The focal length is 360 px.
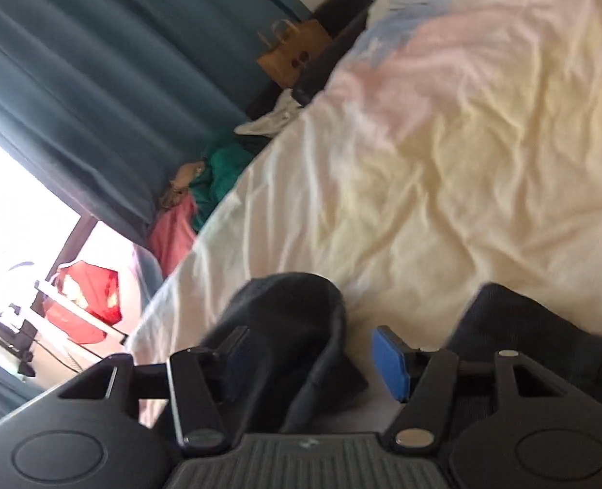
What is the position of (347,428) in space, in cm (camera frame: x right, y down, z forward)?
(2.6, 10.3, 18.3)

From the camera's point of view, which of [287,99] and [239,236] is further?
[287,99]

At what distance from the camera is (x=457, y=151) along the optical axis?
0.29 m

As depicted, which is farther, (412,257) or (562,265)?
(412,257)

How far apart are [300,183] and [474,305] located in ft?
1.09

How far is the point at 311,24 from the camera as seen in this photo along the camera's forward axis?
127.5 centimetres

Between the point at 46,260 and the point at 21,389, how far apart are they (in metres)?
0.67

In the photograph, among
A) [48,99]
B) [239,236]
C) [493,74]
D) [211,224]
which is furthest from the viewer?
[48,99]

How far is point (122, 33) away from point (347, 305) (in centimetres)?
158.6

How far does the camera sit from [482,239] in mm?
223

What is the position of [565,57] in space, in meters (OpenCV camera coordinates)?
(0.237, -0.171, 0.228)

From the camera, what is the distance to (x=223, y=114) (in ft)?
4.85

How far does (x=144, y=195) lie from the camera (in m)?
1.34

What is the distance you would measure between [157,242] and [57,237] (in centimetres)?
71.4

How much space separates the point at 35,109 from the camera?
1118 millimetres

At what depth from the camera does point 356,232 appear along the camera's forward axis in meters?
0.33

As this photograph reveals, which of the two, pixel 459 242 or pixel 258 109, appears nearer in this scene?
pixel 459 242

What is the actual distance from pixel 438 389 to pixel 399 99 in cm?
40.9

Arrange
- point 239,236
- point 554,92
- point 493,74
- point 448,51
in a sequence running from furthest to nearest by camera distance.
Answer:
1. point 239,236
2. point 448,51
3. point 493,74
4. point 554,92

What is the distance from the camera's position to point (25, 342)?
4.512 feet

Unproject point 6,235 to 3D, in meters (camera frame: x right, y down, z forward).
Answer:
(-1.475, -0.051, 1.356)

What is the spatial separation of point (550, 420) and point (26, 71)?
5.867ft

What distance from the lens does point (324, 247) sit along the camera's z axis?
1.172 ft
